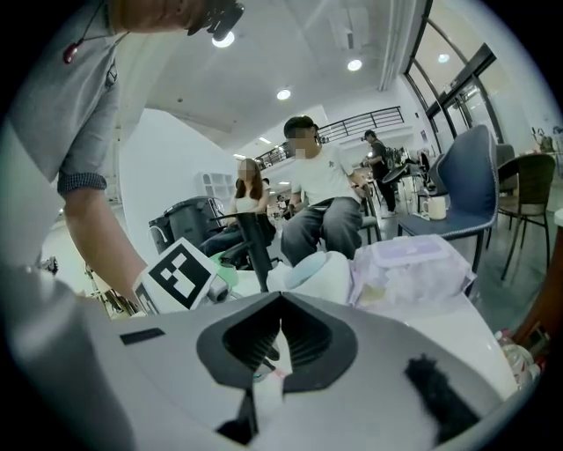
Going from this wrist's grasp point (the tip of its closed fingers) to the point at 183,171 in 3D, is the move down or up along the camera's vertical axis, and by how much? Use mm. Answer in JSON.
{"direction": "up", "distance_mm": 1222}

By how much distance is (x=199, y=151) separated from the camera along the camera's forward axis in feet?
8.89

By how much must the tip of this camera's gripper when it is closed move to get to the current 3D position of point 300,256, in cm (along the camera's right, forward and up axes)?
(7.5, 43.5, -7.5)

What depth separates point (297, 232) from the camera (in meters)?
0.56

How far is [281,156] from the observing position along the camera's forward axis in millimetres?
6253

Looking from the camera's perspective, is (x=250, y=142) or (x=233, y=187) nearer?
(x=233, y=187)

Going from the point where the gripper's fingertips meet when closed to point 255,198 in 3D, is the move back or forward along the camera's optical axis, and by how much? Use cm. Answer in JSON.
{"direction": "forward", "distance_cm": 108.8}

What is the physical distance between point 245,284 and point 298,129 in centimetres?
78.3

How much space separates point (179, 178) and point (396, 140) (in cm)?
741.0

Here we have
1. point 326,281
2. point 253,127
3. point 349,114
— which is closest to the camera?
point 326,281

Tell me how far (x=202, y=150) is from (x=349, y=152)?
5424 millimetres

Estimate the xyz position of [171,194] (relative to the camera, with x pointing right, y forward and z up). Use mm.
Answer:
(-2152, 2046, 604)

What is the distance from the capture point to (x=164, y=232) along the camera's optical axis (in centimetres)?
148.7

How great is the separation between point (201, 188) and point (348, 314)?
3.26m

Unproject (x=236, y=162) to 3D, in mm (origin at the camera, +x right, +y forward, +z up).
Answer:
(-1515, 3838, 2009)

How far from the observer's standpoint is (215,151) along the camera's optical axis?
315.9 cm

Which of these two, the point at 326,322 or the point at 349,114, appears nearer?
the point at 326,322

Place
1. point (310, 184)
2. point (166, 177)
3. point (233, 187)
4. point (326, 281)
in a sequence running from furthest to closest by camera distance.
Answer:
point (233, 187) > point (166, 177) > point (310, 184) > point (326, 281)

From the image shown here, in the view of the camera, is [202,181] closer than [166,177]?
No

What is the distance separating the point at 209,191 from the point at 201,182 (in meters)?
0.28

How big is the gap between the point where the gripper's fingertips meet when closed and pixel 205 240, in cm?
153.4

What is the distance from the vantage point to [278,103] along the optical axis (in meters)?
4.67

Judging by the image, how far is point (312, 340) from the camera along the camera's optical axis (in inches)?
2.78

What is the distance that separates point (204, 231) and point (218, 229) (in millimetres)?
218

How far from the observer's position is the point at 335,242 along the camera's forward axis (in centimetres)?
46.8

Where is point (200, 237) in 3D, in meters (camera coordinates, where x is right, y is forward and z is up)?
(-0.934, 1.332, -0.128)

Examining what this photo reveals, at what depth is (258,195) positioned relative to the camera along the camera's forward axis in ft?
3.94
